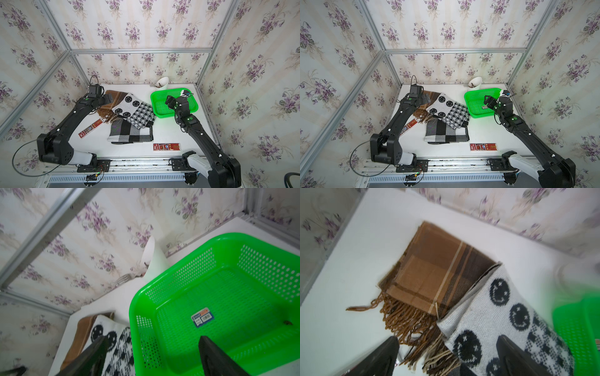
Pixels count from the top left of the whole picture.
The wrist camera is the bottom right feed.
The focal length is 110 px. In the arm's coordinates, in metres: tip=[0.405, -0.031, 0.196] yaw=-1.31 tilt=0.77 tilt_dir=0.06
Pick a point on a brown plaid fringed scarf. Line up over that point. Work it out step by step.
Brown plaid fringed scarf: at (434, 272)
Spot straight below the gripper: (436, 324)
Gap right in the picture ≈ -0.005 m
Gap up in the picture ≈ 0.120 m
Picture right, in the arm's axes = (cos(yaw), sin(yaw)) = (cos(-1.31), sin(-1.31)) = (0.258, -0.966)
Picture up, in the arm's axes = (-sin(yaw), cos(yaw)) = (0.966, 0.258)
Move = gap right * picture right + gap up * picture up = -0.005 * (0.258, -0.966) + 0.120 * (0.966, 0.258) = (0.115, 0.036) m
New position = tip + move = (0.405, -0.031) + (0.115, 0.036) = (0.520, 0.005) m
Length of the move = sqrt(0.115^2 + 0.036^2) = 0.121 m
Lined up to begin with (within 0.02 m)? 0.121 >= 0.02, so no
